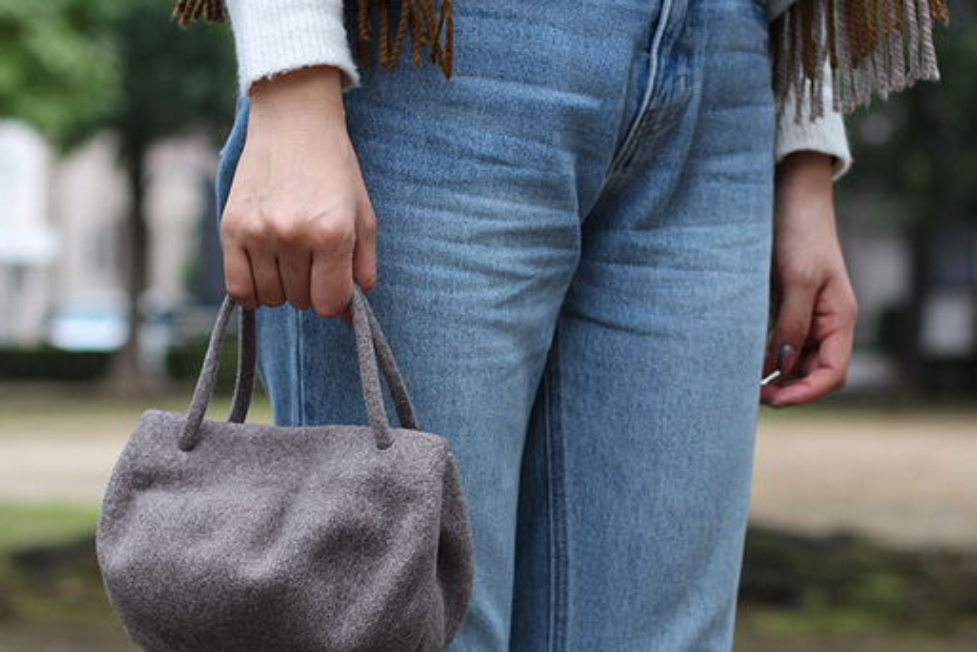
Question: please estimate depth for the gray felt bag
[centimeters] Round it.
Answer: About 130 cm

